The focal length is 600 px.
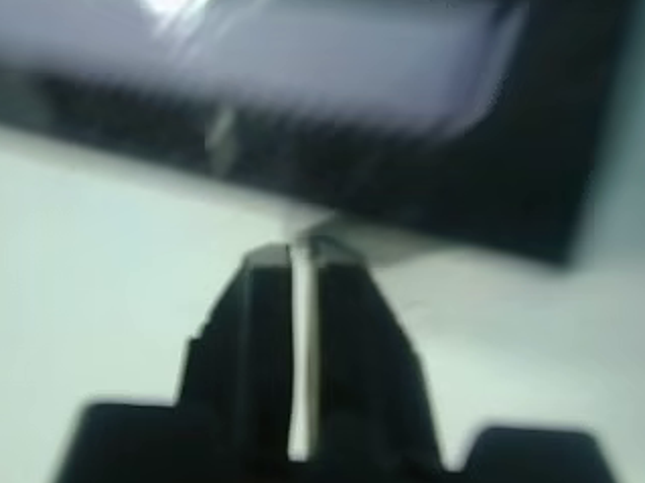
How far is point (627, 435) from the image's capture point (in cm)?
10.8

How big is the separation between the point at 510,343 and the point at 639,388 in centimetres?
2.2

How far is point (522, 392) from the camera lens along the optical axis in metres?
0.113

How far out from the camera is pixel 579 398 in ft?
0.357

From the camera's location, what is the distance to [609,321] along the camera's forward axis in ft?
0.327

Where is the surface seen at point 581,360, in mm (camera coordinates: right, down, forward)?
(45, 21, 105)

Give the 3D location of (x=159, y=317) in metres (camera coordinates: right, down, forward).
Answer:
(-0.040, 0.019, 0.146)

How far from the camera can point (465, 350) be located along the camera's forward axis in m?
0.113

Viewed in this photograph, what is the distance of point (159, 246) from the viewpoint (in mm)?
133

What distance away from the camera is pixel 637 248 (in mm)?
93

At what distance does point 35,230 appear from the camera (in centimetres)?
14.9

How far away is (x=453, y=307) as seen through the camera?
0.110 m

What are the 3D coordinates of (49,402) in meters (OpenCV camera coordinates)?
(-0.092, 0.054, 0.195)

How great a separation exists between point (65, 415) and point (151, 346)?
0.065m
